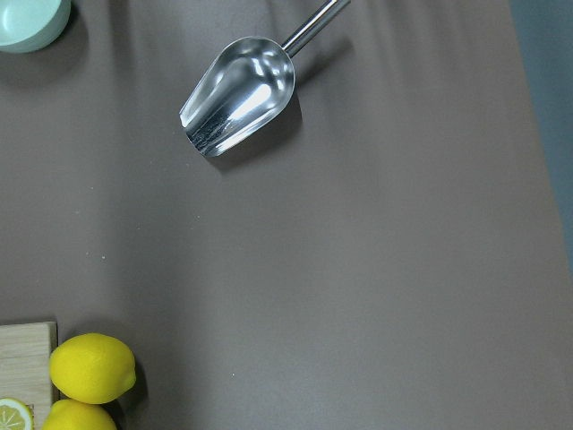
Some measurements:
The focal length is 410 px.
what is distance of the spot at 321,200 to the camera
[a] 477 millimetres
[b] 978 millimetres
a
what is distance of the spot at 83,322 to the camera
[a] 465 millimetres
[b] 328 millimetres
a
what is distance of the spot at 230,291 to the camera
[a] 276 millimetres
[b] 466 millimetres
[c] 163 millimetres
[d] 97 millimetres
b
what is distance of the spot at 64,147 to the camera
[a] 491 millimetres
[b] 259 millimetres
a
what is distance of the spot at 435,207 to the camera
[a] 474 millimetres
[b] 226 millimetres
a
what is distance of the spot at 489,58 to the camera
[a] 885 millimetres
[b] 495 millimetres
b
